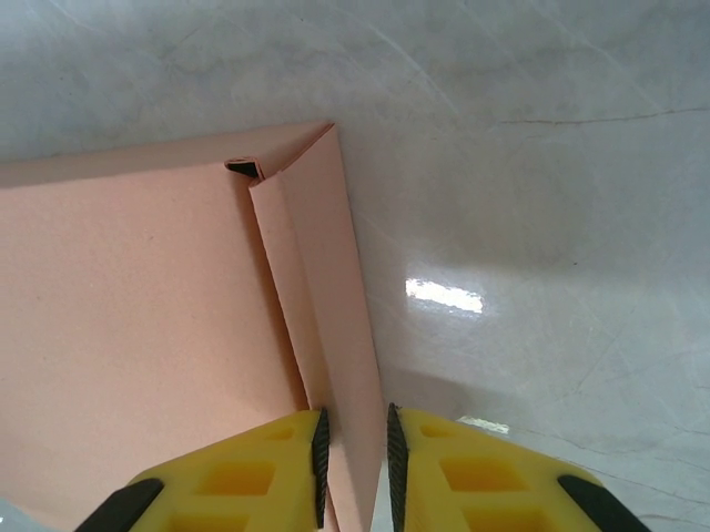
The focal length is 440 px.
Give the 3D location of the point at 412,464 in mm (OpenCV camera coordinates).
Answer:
(9, 30, 66)

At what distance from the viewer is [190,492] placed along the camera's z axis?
60 mm

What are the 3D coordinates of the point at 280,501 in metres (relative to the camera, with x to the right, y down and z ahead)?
(-0.009, 0.031, 0.057)

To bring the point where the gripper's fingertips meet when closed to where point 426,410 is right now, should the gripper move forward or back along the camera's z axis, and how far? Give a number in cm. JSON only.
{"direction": "forward", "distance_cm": 4.7}

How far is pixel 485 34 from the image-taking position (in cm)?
8.6

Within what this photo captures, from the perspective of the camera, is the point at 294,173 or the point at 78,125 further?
the point at 78,125

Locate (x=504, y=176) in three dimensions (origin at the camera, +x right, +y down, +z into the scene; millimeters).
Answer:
(35, -20, 98)

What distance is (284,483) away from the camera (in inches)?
2.42

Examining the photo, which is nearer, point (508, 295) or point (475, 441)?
point (475, 441)

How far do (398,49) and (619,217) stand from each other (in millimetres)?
61

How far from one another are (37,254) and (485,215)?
3.97 inches

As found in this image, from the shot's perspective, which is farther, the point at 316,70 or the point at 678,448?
the point at 678,448

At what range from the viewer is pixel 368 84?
96mm

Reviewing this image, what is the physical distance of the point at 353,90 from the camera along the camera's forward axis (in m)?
0.097

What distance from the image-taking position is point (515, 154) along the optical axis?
9.5cm

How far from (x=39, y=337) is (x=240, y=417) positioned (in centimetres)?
5.5

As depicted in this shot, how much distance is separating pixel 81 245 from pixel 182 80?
0.048 m

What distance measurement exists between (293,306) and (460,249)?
0.161 feet

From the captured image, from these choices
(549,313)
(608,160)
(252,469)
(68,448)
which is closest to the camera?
(252,469)

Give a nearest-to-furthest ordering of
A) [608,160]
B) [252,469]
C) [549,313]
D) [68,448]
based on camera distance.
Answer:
[252,469], [608,160], [549,313], [68,448]

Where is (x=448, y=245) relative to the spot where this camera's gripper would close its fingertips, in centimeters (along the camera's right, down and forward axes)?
(2.3, -4.1, 1.7)

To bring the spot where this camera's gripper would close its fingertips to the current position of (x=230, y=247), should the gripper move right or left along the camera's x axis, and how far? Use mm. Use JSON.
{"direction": "left", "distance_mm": 23}

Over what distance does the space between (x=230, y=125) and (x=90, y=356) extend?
67mm

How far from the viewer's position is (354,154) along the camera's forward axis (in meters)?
0.105

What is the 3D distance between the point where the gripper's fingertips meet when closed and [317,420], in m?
0.014

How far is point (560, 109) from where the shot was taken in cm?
8.8

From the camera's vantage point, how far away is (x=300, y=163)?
81 mm
